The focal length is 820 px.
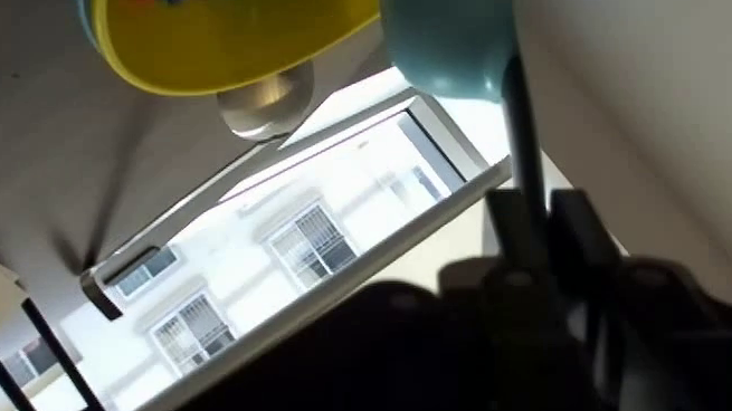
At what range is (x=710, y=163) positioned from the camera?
5.470 ft

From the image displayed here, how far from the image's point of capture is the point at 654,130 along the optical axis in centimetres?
173.8

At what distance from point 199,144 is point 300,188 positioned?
5.002ft

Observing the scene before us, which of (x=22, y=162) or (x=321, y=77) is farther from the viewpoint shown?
(x=321, y=77)

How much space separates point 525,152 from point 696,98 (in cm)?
162.0

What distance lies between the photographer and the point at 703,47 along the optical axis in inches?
63.06

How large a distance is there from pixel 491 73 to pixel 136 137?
14.29 inches

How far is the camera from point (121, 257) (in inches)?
27.58

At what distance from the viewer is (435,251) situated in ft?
5.75

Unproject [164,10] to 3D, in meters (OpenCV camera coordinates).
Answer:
(-0.066, -0.064, 0.266)

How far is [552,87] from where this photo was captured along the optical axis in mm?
1840

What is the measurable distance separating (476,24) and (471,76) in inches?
0.47

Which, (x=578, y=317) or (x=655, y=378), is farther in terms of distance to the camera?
(x=578, y=317)

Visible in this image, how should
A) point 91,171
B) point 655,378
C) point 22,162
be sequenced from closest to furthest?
point 655,378 < point 22,162 < point 91,171

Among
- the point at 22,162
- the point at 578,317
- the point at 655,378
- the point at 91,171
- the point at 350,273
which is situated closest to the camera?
the point at 655,378

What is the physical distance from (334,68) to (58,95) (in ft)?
0.94

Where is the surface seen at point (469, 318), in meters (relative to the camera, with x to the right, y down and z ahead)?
(0.016, 0.017, 0.126)

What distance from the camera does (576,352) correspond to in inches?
4.02

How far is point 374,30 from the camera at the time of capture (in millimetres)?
629

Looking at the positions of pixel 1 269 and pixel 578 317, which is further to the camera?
pixel 1 269

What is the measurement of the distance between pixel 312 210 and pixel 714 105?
984 millimetres

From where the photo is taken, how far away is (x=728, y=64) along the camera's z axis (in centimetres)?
157.5

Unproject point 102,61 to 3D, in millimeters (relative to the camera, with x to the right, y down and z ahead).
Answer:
(-125, -69, 390)
